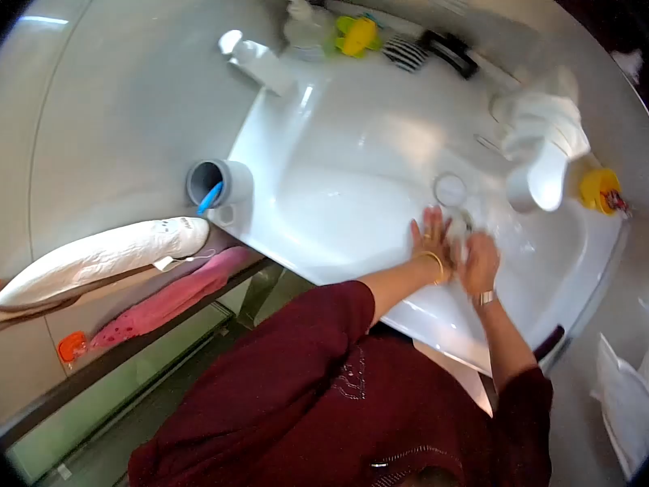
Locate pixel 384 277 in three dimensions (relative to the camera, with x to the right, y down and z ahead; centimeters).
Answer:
(9.1, 5.2, 37.1)

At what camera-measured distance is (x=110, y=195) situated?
339 mm

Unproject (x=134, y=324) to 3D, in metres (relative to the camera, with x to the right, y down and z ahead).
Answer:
(-0.328, 0.139, 0.323)

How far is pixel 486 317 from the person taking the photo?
1.140 ft

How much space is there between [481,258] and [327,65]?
42.0 cm

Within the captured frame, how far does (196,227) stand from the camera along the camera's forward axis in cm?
33.6

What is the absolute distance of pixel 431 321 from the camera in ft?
1.395

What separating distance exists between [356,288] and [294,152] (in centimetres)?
26.2

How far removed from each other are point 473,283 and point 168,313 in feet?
1.885

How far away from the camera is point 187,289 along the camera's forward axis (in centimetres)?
46.1

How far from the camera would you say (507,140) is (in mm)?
200

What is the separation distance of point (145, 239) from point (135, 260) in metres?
0.030

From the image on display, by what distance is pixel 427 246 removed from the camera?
46.9cm

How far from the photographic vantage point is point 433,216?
49.2 cm

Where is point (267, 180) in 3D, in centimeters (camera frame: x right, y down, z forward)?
(-10.2, -11.3, 43.1)

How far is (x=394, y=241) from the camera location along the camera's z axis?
494mm

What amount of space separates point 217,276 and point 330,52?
0.528 meters

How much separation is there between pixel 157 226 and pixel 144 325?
218mm
